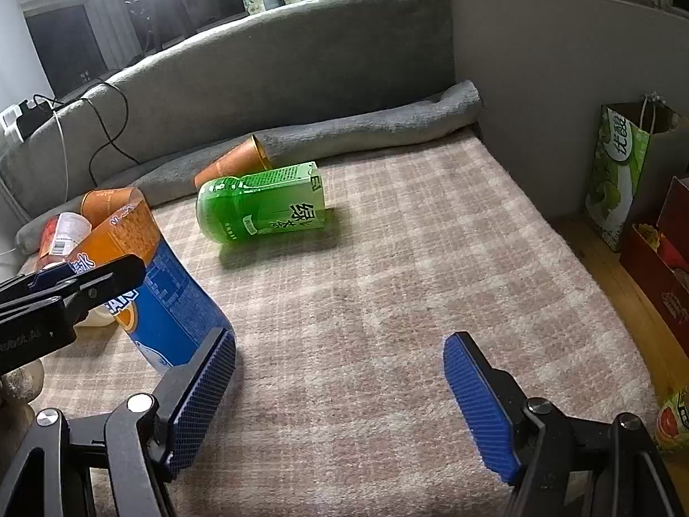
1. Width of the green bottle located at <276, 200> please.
My estimate is 6 cm.
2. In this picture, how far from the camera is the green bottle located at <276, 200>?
31 cm, roughly.
